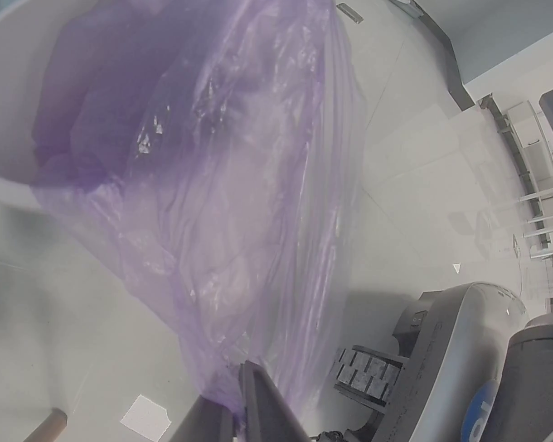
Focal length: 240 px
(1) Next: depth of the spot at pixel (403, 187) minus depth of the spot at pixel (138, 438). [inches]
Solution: roughly 15.6 in
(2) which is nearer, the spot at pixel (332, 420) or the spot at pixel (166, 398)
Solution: the spot at pixel (166, 398)
